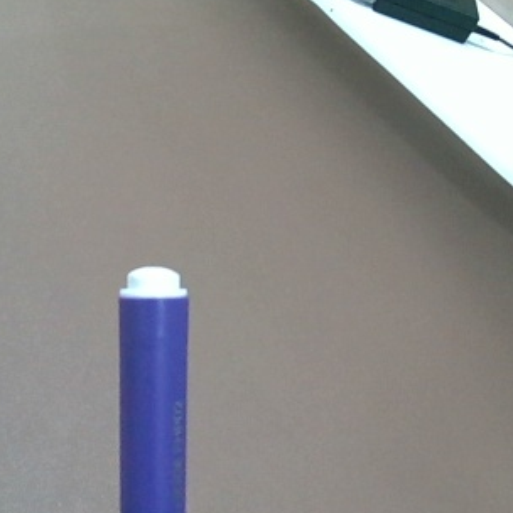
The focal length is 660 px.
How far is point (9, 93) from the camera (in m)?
0.432
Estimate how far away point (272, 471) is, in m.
0.316
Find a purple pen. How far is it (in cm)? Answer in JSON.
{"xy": [152, 304], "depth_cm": 14.0}
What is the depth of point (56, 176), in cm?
39.9
